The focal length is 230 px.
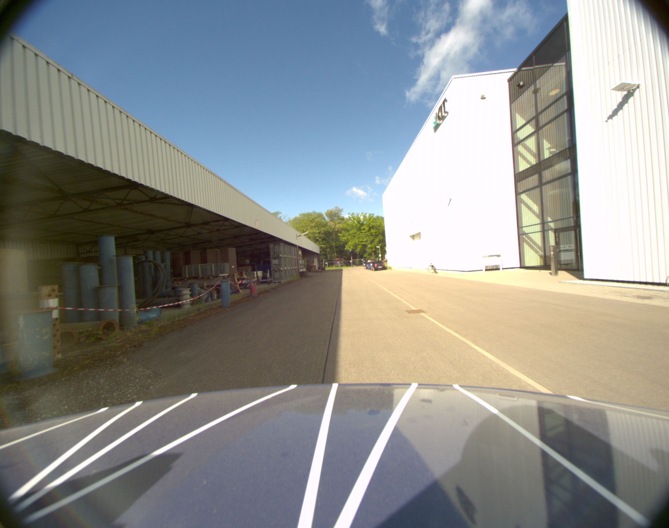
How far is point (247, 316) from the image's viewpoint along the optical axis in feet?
25.7

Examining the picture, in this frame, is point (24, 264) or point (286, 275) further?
point (286, 275)

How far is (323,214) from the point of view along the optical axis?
64.1 metres

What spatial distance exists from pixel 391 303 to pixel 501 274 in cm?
1071

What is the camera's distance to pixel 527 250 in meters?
17.0

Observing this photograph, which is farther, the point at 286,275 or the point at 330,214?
the point at 330,214

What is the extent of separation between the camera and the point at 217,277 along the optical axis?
12.1 m

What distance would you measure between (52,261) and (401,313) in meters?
19.8

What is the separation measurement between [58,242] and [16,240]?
2.11m

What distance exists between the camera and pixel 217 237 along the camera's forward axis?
24.0m

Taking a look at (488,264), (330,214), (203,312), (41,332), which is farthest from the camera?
(330,214)

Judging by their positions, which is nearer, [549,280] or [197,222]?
[549,280]

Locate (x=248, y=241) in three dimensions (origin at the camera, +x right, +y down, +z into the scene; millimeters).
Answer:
(-11136, -3204, 29881)

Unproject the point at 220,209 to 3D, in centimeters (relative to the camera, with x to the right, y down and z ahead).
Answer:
(-512, -254, 1041)

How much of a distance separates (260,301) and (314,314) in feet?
15.3

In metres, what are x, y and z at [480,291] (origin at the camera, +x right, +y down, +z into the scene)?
(6.16, 1.06, 10.02)

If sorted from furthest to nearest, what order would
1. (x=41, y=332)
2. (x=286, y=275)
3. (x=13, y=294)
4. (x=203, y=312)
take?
(x=286, y=275) > (x=13, y=294) > (x=203, y=312) > (x=41, y=332)

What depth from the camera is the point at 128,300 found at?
6.05 metres

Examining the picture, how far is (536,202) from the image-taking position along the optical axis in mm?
16993

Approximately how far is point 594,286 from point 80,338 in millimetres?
14885

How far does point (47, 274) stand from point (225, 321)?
520 inches

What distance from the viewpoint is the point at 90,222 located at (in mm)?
13094

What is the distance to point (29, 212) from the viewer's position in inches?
416
